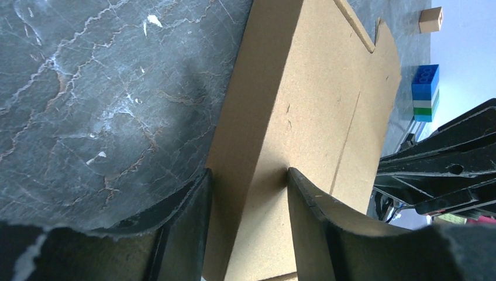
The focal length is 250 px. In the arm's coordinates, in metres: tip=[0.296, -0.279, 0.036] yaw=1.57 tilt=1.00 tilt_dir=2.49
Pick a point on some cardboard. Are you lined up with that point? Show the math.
Cardboard: pixel (314, 84)
Where the gripper would land if lowered straight down: (248, 172)
Error right in the image ~ 0.035 m
Error up in the image ~ 0.051 m
Image right, in the arm's axes = (cos(yaw), sin(yaw)) = (cos(1.57), sin(1.57)) = (0.001, 1.000)
Image up, in the arm's axes = (-sin(yaw), cos(yaw)) = (-1.000, 0.001)
Move = error right * image right + error up * image up = 0.035 * (0.001, 1.000) + 0.051 * (-1.000, 0.001) = (-0.051, 0.035) m
Target = tip + move = (0.296, -0.279) + (-0.051, 0.035) = (0.245, -0.244) m
Length of the move = sqrt((-0.051)**2 + 0.035**2) = 0.062 m
Lined up (within 0.02 m)? 0.062 >= 0.02, so no
